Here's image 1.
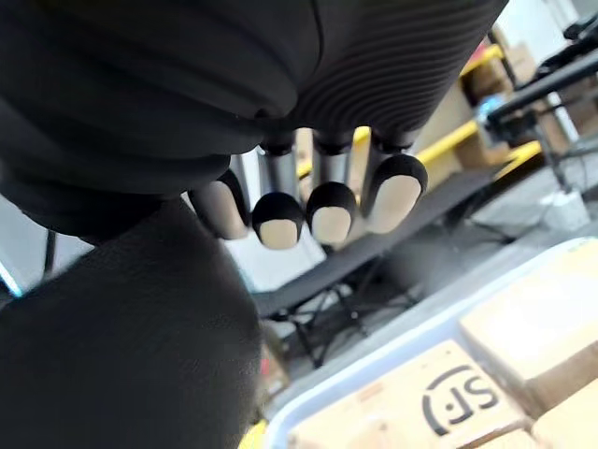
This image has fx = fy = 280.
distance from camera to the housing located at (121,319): 62 mm
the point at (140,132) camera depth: 53 mm
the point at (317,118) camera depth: 81 mm
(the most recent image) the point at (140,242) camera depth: 70 mm
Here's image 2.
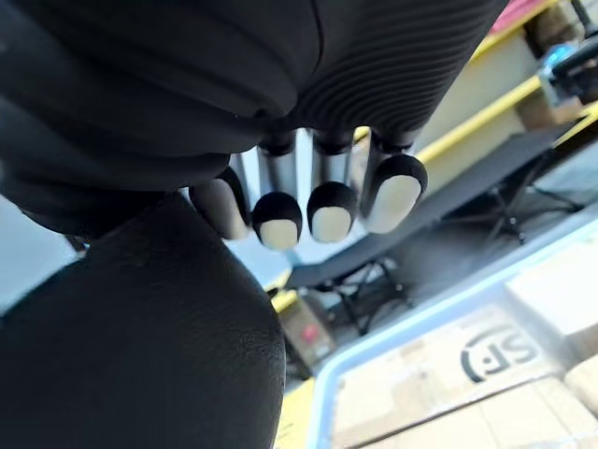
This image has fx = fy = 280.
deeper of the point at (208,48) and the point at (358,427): the point at (358,427)
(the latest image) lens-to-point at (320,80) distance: 64 mm
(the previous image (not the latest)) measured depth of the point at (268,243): 115 mm
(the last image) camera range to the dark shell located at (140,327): 62 mm
